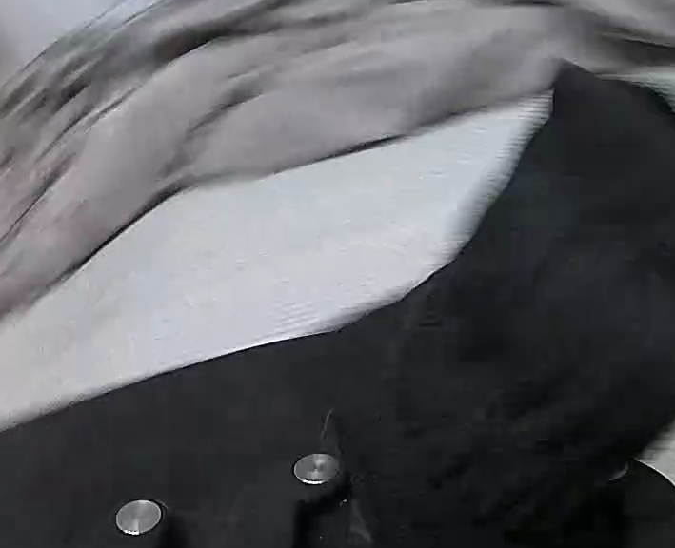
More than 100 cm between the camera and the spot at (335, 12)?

no

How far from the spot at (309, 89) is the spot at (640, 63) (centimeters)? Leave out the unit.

34

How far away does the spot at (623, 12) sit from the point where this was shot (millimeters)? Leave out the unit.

436

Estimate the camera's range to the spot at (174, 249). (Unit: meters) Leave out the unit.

0.61

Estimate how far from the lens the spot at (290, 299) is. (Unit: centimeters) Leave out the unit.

45

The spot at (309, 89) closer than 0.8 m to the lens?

yes

